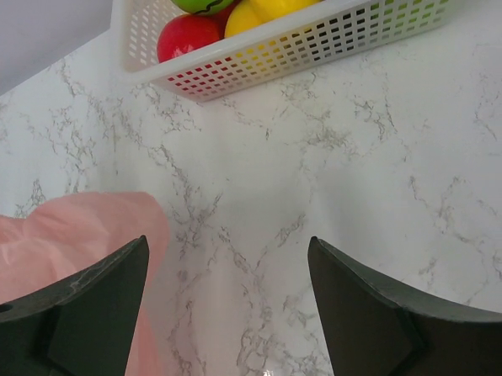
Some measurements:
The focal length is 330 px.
would the gripper's fingertips end up short of the wrinkled red fruit at (190, 32) after going 0.1 m forward? yes
With a reach of 0.6 m from the fingertips, would the gripper be unable to touch the yellow fruit at (242, 18) without moving the arm? no
How should the gripper move laterally to line up with the wrinkled red fruit at (190, 32): to the right or to the left? left
